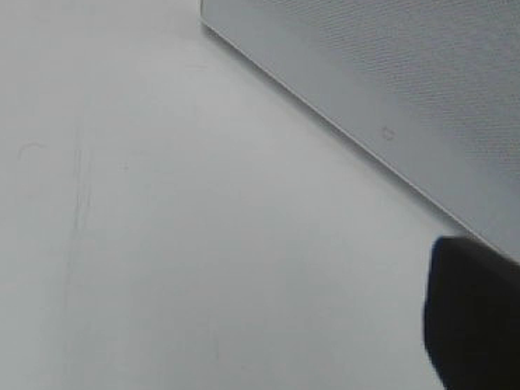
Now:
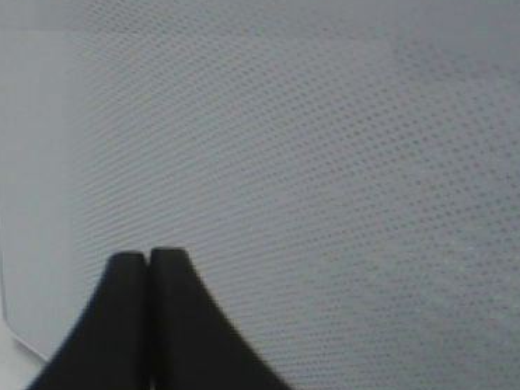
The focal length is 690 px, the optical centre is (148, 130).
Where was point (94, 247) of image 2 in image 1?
out of view
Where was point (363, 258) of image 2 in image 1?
out of view
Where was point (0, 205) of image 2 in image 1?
out of view
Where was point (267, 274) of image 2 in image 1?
out of view
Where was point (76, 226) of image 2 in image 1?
out of view
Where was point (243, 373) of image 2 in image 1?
on the gripper
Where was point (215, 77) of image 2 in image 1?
out of view
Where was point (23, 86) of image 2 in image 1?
out of view
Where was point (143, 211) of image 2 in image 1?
out of view
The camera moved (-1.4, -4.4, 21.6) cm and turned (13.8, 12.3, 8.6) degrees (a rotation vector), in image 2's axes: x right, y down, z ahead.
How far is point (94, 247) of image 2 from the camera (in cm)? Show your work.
In image 1: out of view, so can't triangulate
Depth by eye ≈ 25.6 cm
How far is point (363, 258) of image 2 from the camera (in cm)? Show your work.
In image 1: out of view, so can't triangulate
Depth by eye ≈ 18.0 cm
